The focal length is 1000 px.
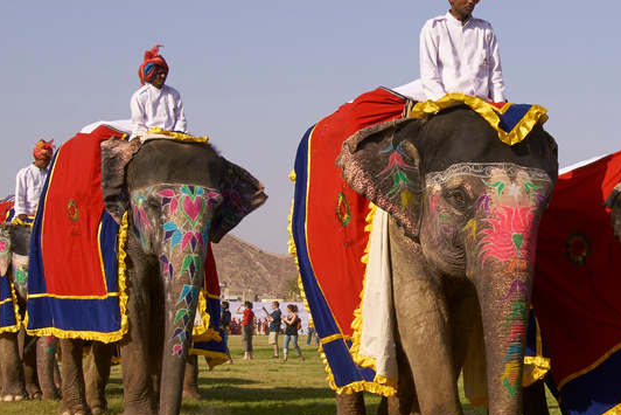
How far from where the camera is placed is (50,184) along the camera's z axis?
11.7m

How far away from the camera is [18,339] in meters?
15.0

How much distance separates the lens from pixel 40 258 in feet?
38.8

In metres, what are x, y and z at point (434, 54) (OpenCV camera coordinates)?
(0.95, -1.17, 7.67)

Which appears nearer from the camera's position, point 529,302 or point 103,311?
point 529,302

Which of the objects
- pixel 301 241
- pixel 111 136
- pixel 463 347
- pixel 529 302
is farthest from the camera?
pixel 111 136

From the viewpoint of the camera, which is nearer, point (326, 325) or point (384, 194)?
point (384, 194)

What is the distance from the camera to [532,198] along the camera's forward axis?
6297 mm

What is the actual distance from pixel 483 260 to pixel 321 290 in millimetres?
2473

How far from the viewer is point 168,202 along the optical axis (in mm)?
9589

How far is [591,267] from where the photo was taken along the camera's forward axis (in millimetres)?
7978

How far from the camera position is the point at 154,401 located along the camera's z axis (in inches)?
392

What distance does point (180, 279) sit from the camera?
9352mm

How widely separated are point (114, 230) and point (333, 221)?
3.03 m

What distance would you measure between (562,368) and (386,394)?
1.64 metres

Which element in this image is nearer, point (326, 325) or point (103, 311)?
point (326, 325)

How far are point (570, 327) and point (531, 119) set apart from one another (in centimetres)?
218

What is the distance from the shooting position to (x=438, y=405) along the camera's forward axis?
259 inches

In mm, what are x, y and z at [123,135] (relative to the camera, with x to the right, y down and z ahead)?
(-1998, -770, 10834)

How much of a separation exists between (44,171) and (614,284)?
31.8 feet

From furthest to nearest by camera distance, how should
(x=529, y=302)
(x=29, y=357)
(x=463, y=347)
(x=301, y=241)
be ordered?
(x=29, y=357) > (x=301, y=241) > (x=463, y=347) > (x=529, y=302)

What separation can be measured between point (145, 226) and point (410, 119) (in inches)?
142

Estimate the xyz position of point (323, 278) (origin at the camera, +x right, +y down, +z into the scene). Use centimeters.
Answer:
(11, 60, 837)
